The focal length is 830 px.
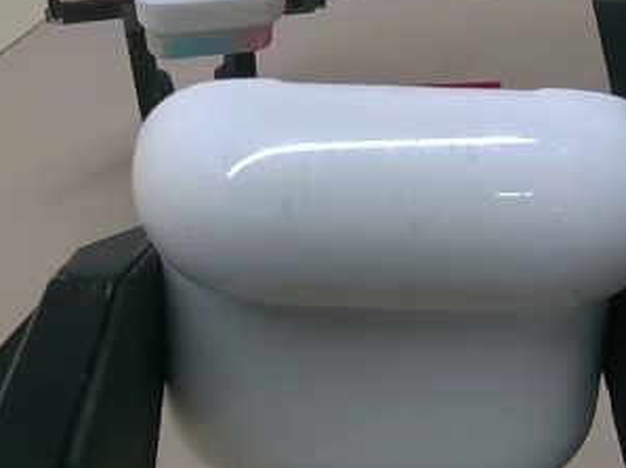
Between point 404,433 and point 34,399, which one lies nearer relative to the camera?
point 34,399

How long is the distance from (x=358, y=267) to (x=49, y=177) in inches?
12.65

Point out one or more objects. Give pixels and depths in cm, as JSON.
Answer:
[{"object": "case", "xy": [406, 303], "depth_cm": 7.9}]

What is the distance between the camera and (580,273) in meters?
0.075

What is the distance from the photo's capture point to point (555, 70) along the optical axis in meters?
0.398

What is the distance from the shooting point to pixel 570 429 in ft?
0.294

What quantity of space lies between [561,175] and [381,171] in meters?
0.016

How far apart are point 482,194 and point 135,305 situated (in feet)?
0.114

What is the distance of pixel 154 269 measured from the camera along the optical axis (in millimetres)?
87

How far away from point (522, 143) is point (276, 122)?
2.2 centimetres

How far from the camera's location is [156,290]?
87 millimetres

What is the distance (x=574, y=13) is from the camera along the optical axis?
1.492ft

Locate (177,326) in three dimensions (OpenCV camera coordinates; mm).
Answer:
(-14, 10, 88)

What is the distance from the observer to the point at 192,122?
7.6cm

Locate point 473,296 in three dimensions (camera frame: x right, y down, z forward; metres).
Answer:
(0.015, 0.006, 0.077)

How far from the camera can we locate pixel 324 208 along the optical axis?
73mm
